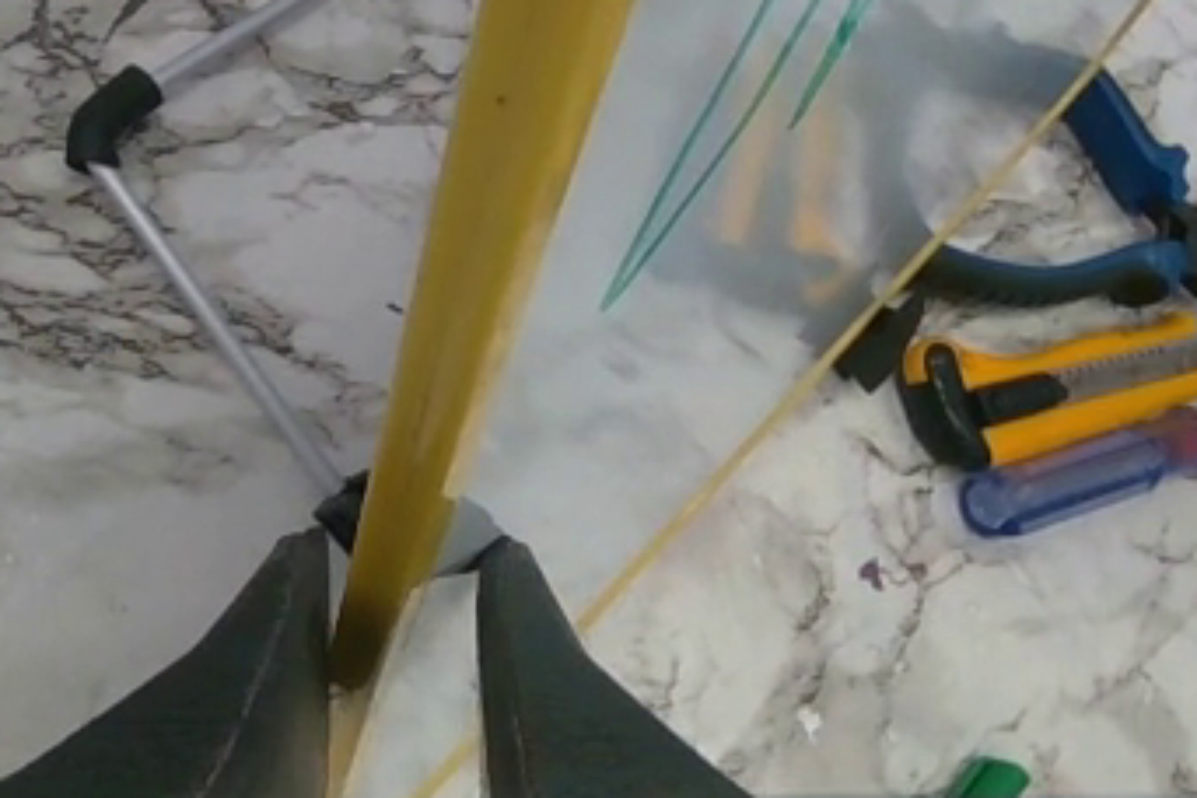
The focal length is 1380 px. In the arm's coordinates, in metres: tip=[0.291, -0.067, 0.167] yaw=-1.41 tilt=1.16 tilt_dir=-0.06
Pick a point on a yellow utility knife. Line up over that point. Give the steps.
Yellow utility knife: pixel (985, 407)
Where the gripper would land: (109, 646)
Error right in the picture ≈ 0.234 m
Error up in the picture ≈ 0.069 m
Picture right, in the arm's axes = (cos(yaw), sin(yaw)) = (cos(-1.41), sin(-1.41)) = (0.160, -0.987)
Picture up, in the arm's axes = (-sin(yaw), cos(yaw)) = (0.987, 0.160)
Move = error right × picture right + error up × picture up = 0.234 × (0.160, -0.987) + 0.069 × (0.987, 0.160) = (0.106, -0.220) m
New position = tip + move = (0.291, -0.067) + (0.106, -0.220) = (0.397, -0.287) m
Distance to move = √(0.106² + (-0.220)²) = 0.244 m
Already lined up (within 0.02 m)? 0.244 ≥ 0.02, so no
